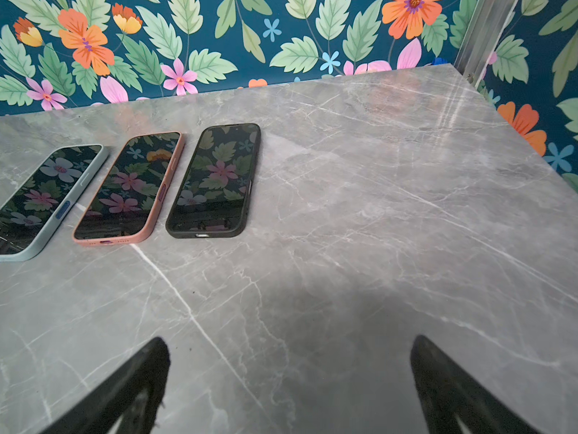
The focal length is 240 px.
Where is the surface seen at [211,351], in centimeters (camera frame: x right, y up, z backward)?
(-5.1, -8.3, -16.2)

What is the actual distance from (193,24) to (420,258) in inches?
15.91

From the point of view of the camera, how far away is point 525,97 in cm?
30.9

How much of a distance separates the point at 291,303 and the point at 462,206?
161mm

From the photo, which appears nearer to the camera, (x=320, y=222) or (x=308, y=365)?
(x=308, y=365)

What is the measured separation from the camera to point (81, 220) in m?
0.229

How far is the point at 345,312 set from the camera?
16.8 centimetres

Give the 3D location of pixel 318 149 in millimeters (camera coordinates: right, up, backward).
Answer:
(33, 70, -266)

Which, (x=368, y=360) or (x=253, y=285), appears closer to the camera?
(x=368, y=360)

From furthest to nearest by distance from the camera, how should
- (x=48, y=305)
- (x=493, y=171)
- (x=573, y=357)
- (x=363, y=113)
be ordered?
1. (x=363, y=113)
2. (x=493, y=171)
3. (x=48, y=305)
4. (x=573, y=357)

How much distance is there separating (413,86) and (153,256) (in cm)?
36.5

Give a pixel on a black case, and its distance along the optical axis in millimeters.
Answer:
(182, 233), 209 millimeters

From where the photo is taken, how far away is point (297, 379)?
0.488 ft

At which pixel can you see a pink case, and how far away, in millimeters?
(121, 240), 214 millimeters

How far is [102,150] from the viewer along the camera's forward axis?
11.48 inches

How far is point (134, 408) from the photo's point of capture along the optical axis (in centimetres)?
7.9

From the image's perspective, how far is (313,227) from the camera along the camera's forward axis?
0.208 metres

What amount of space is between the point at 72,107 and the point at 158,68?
19.1 centimetres

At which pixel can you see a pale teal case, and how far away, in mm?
[12, 256], 213 mm

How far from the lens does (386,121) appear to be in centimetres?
28.6
